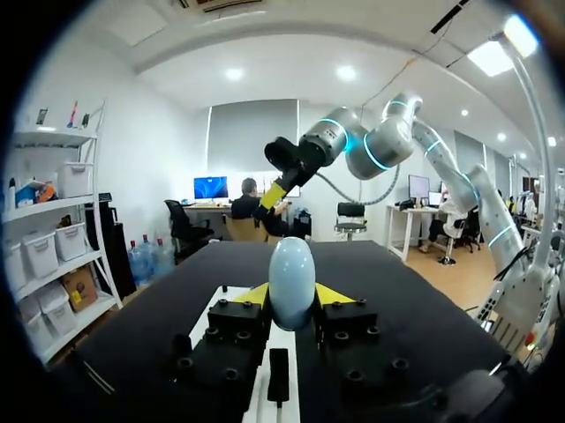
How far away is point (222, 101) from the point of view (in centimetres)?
262.6

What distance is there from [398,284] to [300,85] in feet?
9.230

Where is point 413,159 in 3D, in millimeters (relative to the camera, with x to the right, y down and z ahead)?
(2020, -914, 2497)

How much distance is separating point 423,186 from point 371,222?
1016 mm

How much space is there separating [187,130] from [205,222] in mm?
1751

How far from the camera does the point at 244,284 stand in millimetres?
402

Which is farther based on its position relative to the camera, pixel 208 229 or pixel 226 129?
pixel 226 129

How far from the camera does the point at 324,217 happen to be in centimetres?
292.0

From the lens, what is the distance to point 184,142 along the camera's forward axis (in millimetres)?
2611

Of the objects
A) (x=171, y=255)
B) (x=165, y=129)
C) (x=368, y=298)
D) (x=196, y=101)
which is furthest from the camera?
(x=196, y=101)

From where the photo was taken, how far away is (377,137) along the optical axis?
0.341m

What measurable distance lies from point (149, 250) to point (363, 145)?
2.058 metres

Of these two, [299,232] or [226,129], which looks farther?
[226,129]

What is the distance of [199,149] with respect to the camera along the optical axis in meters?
2.901

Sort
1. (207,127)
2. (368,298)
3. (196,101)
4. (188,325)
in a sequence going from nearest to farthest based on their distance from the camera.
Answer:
1. (188,325)
2. (368,298)
3. (196,101)
4. (207,127)

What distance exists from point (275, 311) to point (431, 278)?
217.8 centimetres

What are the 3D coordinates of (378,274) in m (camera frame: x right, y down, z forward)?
(0.225, 0.154, 0.427)

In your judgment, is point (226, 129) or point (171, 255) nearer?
point (171, 255)

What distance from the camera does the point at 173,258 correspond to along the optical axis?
1683mm

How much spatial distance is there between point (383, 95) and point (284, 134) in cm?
177.0

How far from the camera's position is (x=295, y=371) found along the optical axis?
165 mm

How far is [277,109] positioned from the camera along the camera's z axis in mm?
2757

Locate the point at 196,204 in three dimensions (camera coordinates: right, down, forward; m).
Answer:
(-1.427, -0.155, 2.541)
